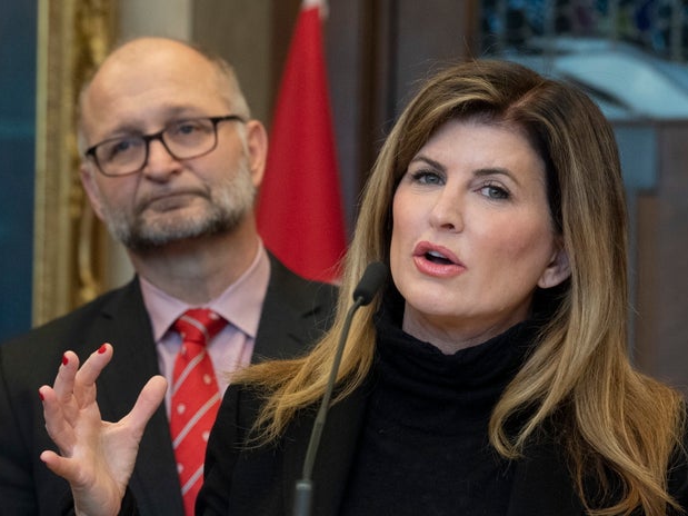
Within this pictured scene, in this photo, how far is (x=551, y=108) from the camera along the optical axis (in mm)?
3992

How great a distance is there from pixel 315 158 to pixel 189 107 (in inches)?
40.1

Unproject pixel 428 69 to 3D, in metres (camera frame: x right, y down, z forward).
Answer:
(0.23, -0.50, 6.60)

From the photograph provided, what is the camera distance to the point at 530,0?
662 cm

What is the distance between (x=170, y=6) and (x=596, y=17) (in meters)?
1.14

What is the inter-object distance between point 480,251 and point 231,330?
1395 millimetres

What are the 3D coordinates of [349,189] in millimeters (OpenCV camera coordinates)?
(15, -186, 6695)

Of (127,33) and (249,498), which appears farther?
(127,33)

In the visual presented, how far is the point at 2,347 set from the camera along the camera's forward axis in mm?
5044

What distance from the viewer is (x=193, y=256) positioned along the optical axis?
5123 mm

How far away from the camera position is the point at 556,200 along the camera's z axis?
399 cm

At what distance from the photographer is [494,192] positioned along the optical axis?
3.88 m

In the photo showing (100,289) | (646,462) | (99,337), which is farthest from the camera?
(100,289)

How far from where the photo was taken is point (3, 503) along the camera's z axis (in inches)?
186

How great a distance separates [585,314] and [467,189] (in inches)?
11.9

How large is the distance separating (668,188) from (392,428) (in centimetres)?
263

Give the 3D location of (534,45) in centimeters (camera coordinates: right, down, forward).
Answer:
(51, -57, 661)

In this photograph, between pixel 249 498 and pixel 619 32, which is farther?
pixel 619 32

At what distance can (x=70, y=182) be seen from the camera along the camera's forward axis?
5.98 m

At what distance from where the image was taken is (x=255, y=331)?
507 cm

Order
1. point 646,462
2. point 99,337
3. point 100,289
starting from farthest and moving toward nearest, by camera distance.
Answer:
point 100,289 → point 99,337 → point 646,462

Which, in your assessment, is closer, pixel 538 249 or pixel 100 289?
pixel 538 249

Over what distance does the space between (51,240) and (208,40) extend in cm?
80
